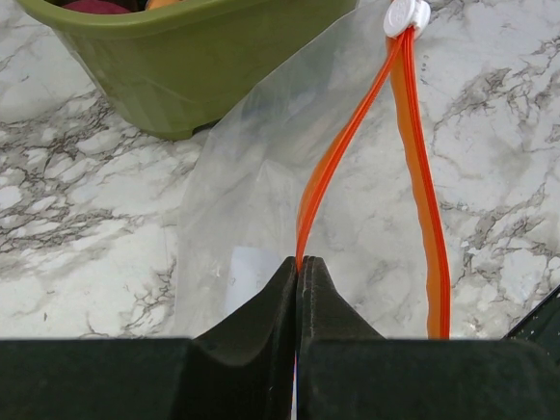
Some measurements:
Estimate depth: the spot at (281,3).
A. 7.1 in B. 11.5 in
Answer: B
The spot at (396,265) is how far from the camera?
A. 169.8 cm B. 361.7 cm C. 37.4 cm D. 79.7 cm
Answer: C
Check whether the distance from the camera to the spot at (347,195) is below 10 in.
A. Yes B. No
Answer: B
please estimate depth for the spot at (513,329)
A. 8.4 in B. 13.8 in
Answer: B
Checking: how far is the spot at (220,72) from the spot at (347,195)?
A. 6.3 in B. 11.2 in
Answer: A
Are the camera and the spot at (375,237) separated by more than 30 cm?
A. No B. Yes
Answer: B
